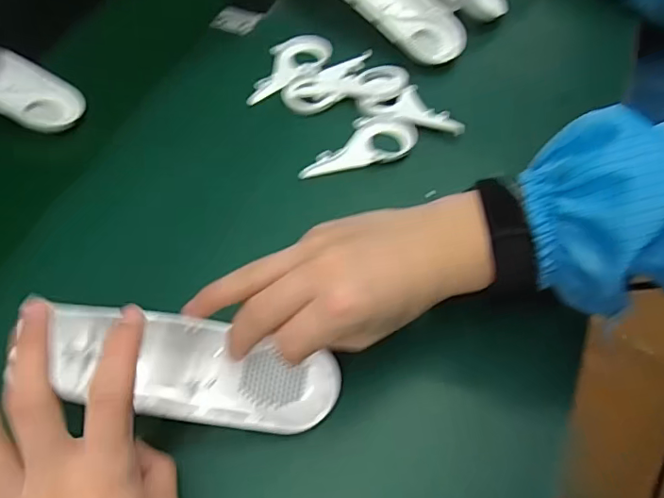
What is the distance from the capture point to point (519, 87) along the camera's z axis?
18.67 inches

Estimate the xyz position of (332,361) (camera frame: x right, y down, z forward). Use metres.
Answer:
(0.000, 0.066, 0.312)

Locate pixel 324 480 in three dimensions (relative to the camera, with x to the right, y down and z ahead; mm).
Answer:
(-4, 137, 314)

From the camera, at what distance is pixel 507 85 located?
47.6cm

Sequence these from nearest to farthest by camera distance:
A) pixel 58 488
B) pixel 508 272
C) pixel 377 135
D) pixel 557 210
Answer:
pixel 58 488, pixel 557 210, pixel 508 272, pixel 377 135

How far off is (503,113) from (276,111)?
7.74 inches

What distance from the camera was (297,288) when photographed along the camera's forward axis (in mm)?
263

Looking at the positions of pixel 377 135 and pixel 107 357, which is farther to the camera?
pixel 377 135

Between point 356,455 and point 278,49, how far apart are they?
359 millimetres

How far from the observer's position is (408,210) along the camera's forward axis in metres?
0.30

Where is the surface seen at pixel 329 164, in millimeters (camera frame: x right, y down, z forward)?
(-2, -66, 418)

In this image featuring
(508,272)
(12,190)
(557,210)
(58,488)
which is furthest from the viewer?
(12,190)

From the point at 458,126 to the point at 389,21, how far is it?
0.421ft

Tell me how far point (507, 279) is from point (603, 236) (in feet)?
0.27

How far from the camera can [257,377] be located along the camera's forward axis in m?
0.32

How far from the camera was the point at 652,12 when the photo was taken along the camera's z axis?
514 mm

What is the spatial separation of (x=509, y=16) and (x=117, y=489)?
0.52 metres

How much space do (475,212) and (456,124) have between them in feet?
0.56

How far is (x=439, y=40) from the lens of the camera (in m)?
0.48

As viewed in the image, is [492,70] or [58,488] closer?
[58,488]

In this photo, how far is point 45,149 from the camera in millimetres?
493

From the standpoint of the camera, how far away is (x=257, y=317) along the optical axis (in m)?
0.27

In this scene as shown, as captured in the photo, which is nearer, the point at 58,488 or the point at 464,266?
the point at 58,488
